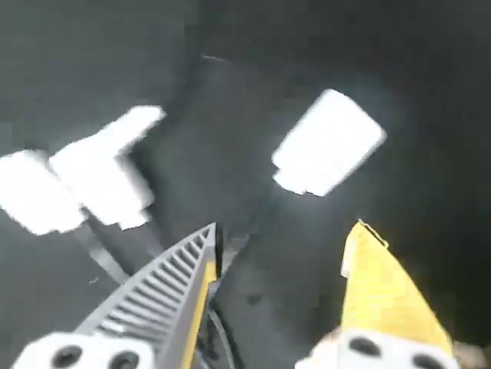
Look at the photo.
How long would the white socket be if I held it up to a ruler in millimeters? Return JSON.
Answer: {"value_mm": 62}
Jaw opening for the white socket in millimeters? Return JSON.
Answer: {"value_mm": 42}
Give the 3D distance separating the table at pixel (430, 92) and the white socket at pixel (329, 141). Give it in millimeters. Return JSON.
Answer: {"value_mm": 59}
